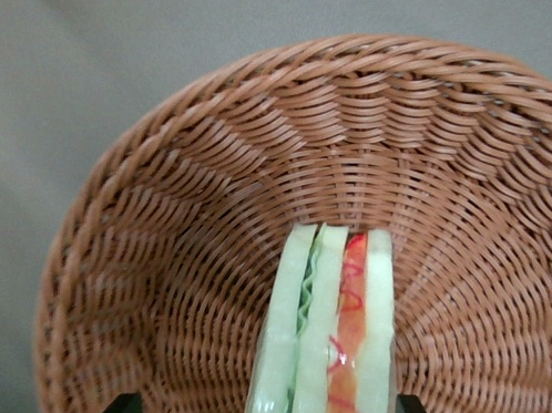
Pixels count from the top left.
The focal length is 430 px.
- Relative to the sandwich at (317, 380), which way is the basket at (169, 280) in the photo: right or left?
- Left
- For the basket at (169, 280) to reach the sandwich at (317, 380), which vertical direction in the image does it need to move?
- Down
